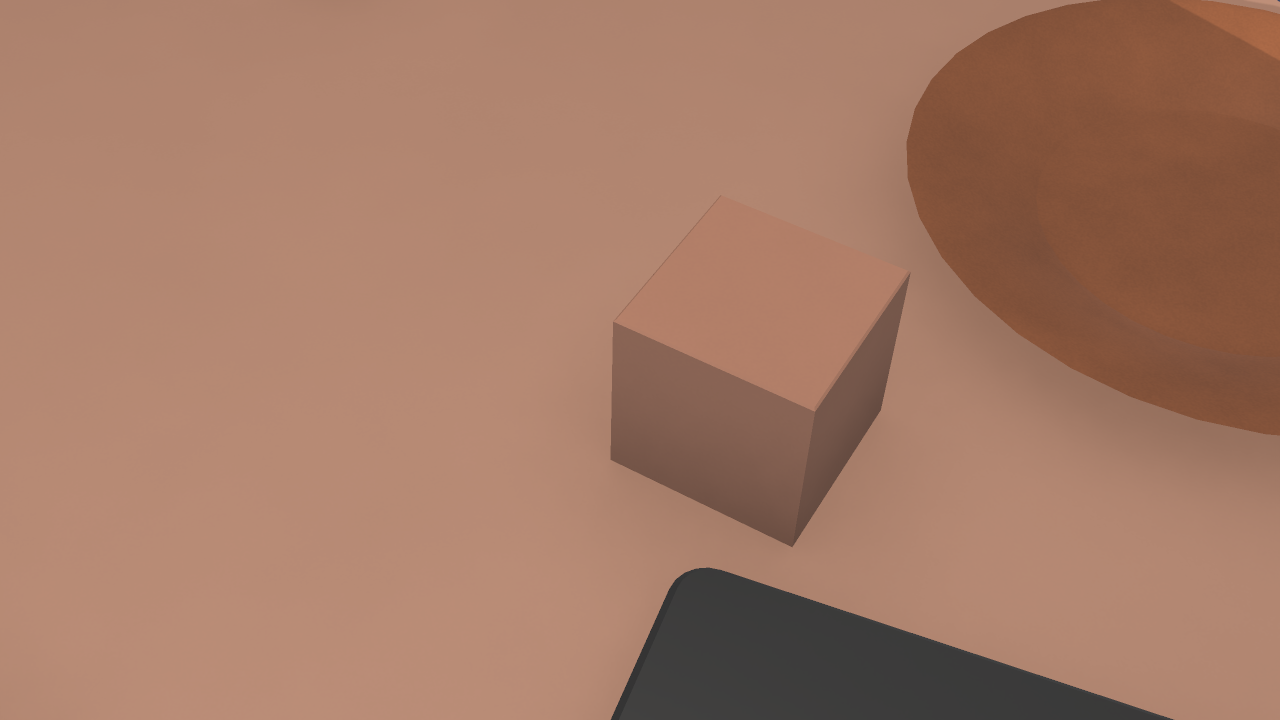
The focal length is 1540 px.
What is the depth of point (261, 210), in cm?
44.2
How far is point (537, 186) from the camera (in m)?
0.45
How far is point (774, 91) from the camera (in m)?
0.49
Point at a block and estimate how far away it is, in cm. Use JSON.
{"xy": [753, 366], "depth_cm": 33.7}
